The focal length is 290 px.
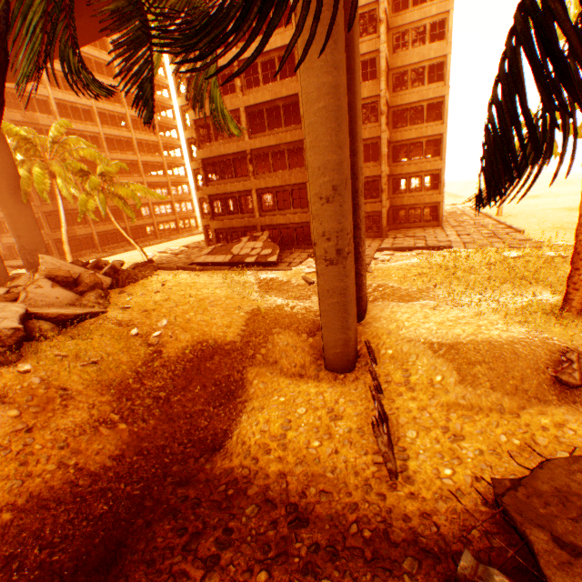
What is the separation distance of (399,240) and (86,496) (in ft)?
80.8

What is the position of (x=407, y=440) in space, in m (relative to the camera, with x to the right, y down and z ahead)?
(3.26, 4.17, 8.12)

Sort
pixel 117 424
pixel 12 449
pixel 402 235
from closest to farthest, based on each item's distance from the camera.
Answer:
pixel 12 449
pixel 117 424
pixel 402 235

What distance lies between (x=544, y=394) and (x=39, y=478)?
1317cm

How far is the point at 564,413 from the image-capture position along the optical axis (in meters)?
8.03

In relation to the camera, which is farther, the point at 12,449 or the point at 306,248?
the point at 306,248

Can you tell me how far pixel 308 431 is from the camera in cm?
875

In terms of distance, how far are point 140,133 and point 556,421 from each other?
5334 cm

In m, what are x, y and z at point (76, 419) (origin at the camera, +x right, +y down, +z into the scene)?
(-5.69, 3.42, 7.73)

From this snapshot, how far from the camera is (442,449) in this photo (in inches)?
302

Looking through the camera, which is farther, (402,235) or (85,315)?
(402,235)

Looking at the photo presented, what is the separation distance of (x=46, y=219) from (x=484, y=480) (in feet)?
139

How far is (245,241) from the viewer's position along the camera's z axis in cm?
2434

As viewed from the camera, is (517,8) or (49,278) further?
(49,278)

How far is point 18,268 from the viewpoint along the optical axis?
28.0 m

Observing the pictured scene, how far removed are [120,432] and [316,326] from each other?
8258mm

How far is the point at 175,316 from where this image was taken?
12.5 m

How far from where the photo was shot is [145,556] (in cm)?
571

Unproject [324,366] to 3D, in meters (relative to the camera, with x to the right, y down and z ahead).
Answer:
(1.33, 3.03, 11.62)

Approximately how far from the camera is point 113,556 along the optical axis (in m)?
5.66

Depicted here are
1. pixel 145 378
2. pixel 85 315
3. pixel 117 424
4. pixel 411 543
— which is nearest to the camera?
pixel 411 543

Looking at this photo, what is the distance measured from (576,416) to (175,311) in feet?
46.5

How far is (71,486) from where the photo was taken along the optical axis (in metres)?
6.47
